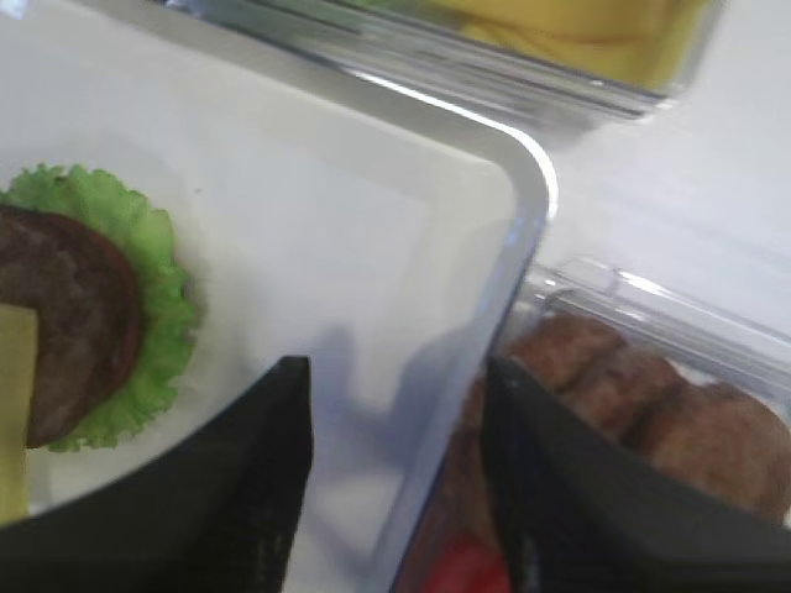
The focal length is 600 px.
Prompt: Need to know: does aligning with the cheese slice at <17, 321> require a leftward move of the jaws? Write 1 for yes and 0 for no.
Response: 1

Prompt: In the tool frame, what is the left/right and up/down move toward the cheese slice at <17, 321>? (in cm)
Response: 14.0 centimetres left / 2.4 centimetres down

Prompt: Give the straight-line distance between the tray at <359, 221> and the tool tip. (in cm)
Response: 14.9 centimetres

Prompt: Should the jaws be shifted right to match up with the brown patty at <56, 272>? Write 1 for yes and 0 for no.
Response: 0

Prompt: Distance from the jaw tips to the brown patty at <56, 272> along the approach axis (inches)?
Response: 4.4 inches

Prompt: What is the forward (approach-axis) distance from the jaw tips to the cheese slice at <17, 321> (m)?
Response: 0.105 metres

